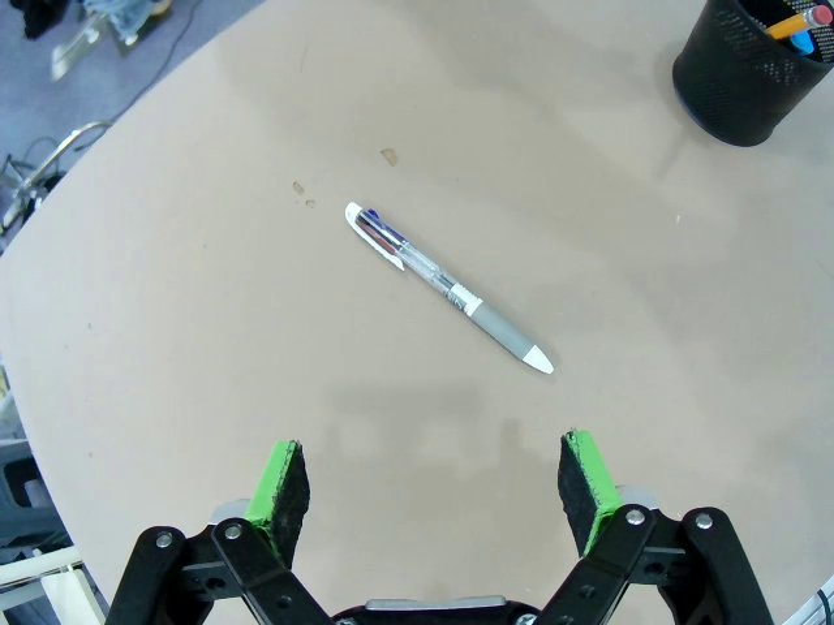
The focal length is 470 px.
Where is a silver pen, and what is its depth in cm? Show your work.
Pixel: (451, 289)
Edges: (347, 208), (549, 374)
Apparent span = √((549 - 347)² + (374 - 208)²) = 261 px
Actual span ≈ 14.1 cm
Distance from the camera = focal length · actual span / apparent span = 470 · 14.1 / 261 = 25.4 cm
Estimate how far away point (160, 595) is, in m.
0.074
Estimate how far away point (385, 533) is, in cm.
24.1
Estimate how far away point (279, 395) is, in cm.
25.8
